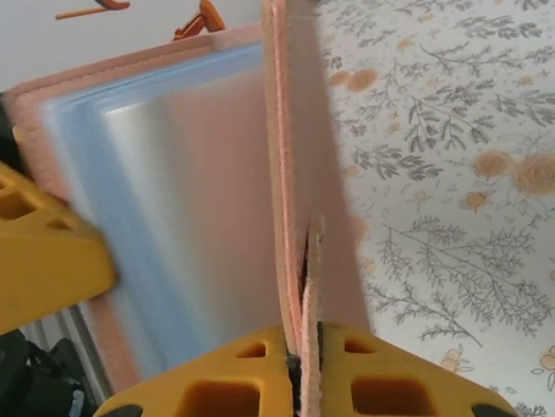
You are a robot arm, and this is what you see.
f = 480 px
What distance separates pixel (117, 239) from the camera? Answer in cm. I'd estimate 13.1 cm.
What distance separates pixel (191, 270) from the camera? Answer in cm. I'd estimate 13.0 cm.
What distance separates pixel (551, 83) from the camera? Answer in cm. I'd estimate 40.6 cm.
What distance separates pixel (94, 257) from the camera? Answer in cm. I'd estimate 13.2 cm.
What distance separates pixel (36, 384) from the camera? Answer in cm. I'd estimate 45.8 cm.
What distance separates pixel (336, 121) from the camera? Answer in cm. I'd estimate 54.7 cm.
